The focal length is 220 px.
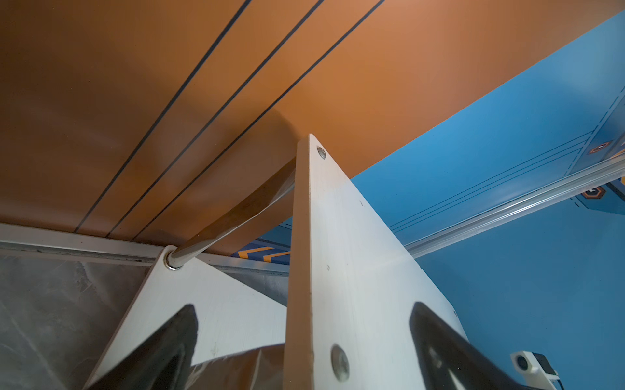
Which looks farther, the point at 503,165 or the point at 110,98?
the point at 503,165

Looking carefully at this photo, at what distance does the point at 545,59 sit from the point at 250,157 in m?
0.40

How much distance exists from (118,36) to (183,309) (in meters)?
0.19

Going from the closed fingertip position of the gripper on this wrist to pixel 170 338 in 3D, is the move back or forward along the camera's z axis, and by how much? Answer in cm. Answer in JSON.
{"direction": "back", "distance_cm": 2.0}

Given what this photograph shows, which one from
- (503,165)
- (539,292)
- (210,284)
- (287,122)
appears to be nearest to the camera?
(287,122)

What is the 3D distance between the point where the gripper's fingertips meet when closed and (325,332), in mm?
15

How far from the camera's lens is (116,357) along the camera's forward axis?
245 millimetres

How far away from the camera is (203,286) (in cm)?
35.4

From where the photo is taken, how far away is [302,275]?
113 millimetres

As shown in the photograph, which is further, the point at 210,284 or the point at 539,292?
the point at 539,292

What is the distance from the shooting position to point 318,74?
22.2 centimetres

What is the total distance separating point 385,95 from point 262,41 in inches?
6.07

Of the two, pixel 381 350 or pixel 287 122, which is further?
pixel 287 122

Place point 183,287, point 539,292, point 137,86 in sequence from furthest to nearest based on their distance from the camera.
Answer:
point 539,292 → point 183,287 → point 137,86

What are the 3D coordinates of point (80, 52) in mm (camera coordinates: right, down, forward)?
(-169, -98, 165)

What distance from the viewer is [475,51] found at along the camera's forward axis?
242 millimetres

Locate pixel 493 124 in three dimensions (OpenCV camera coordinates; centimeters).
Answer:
(32.0, -10.6, 36.9)

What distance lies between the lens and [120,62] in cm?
17.6

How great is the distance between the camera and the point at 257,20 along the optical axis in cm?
17.4

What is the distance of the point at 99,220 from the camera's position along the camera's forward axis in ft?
1.05

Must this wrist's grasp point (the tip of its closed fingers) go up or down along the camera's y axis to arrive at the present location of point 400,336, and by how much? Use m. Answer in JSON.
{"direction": "down", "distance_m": 0.051}

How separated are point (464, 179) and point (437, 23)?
40.5 centimetres

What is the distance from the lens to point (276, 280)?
0.60m

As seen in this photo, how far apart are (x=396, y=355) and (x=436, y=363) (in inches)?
3.02

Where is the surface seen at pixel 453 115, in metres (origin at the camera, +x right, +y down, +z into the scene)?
(0.224, -0.107, 0.329)

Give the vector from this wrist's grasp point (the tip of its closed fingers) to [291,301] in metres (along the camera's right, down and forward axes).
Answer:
(-0.006, 0.000, 0.014)

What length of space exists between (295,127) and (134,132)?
0.560 feet
